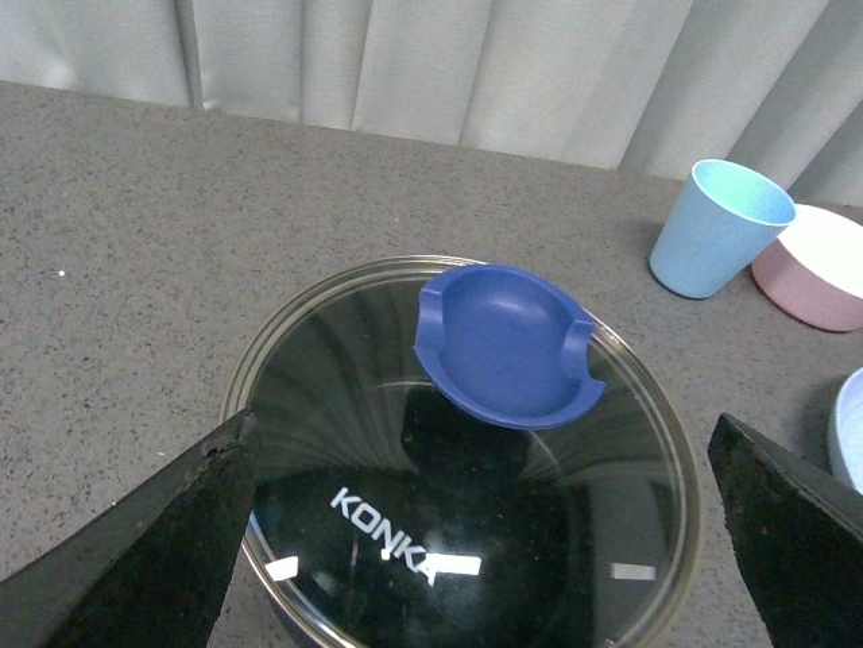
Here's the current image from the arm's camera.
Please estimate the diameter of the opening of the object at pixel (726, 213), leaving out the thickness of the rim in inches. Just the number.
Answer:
3
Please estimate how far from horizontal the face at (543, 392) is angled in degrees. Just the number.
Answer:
20
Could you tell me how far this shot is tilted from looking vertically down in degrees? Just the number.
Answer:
44
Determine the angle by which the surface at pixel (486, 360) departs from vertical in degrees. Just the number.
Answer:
84
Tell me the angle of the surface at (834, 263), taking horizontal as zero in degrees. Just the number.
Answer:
56
